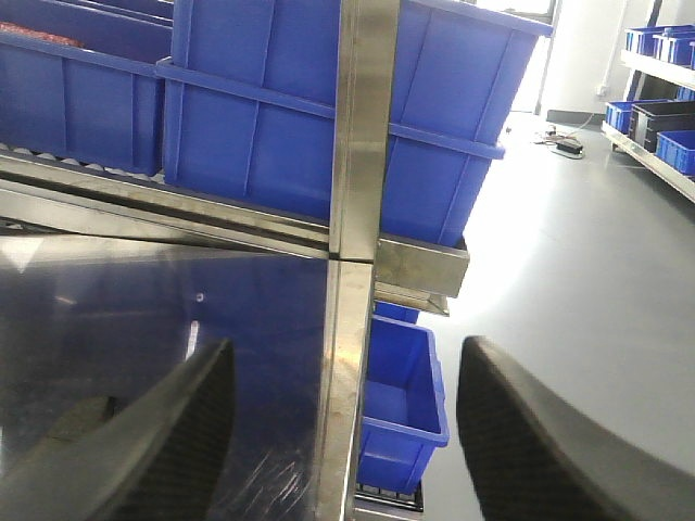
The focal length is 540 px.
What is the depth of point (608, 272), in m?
2.637
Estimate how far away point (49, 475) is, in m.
0.068
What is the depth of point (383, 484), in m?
1.111
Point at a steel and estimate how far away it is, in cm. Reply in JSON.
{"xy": [367, 21], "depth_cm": 59.1}
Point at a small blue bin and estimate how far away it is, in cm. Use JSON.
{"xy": [416, 417], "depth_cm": 125.8}
